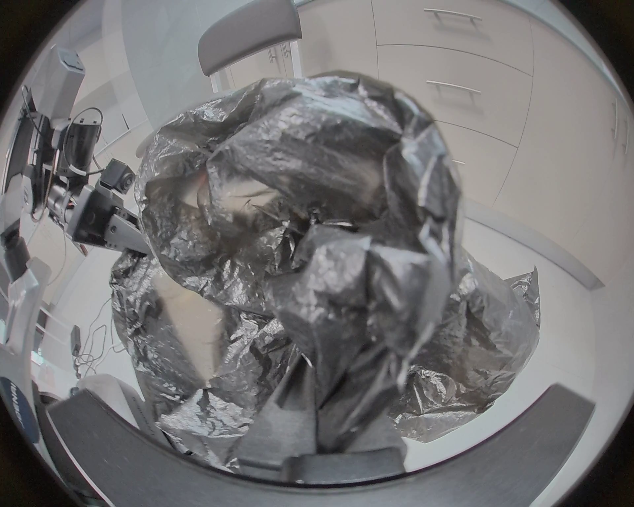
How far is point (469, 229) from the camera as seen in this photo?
1.676 feet

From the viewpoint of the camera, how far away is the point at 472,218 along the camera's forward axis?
53.0 cm
